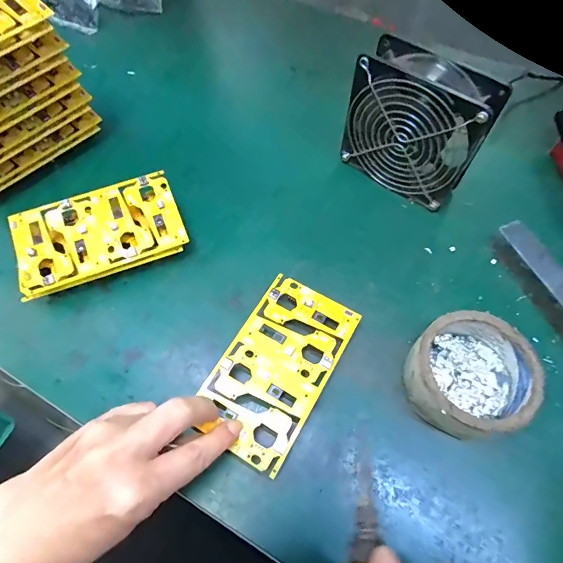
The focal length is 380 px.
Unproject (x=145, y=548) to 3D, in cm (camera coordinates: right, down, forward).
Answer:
(-10.8, 21.2, 30.6)

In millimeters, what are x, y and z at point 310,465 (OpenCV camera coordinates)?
(22, 136, 284)

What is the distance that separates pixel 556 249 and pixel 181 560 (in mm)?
429

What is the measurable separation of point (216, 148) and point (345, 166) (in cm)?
14.8

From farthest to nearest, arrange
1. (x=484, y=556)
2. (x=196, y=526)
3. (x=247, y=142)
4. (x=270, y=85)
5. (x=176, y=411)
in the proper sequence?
(x=270, y=85) > (x=247, y=142) > (x=196, y=526) > (x=484, y=556) > (x=176, y=411)

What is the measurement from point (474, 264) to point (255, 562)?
31.7 cm

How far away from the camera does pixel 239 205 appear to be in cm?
39.8

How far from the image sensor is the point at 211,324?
0.331m

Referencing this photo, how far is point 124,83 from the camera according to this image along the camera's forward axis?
480 millimetres

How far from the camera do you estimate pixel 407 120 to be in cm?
33.5

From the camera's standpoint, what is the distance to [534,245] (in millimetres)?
338

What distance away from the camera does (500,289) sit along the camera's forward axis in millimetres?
348

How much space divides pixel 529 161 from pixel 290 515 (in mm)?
423

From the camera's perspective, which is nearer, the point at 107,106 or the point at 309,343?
the point at 309,343

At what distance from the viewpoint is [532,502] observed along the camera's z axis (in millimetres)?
276

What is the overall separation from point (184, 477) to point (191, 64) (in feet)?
1.608

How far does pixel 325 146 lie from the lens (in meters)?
0.434

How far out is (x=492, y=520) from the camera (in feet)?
0.883

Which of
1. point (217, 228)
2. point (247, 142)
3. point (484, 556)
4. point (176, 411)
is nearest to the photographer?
point (176, 411)

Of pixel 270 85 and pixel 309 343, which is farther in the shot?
pixel 270 85

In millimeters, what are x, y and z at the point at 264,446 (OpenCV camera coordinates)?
(-12, 118, 273)

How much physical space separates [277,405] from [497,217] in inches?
11.11

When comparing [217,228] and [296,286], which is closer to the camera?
[296,286]
